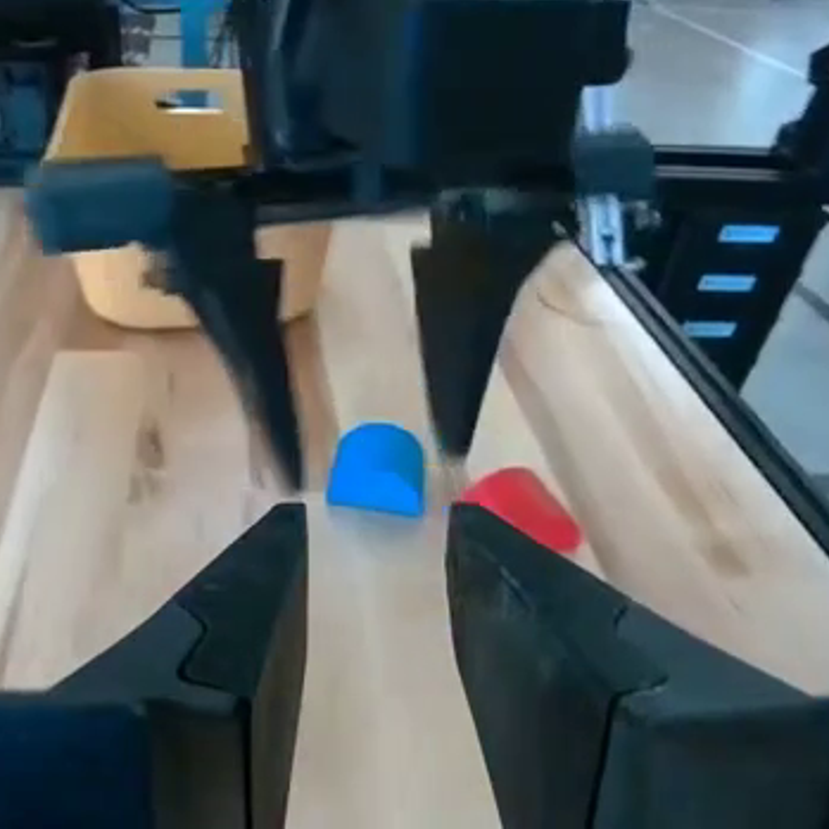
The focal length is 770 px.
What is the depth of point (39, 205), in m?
0.171
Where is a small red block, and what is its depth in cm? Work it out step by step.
Position in the image: (511, 492)
Edges: (483, 479), (580, 530)
Apparent size = sqrt((580 - 483)**2 + (530 - 479)**2) = 110 px
Real size ~ 3.9 cm
Distance from the camera = focal length * real size / apparent size = 770 * 3.9 / 110 = 27.3 cm
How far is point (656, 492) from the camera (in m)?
0.317
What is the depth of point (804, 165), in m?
0.585
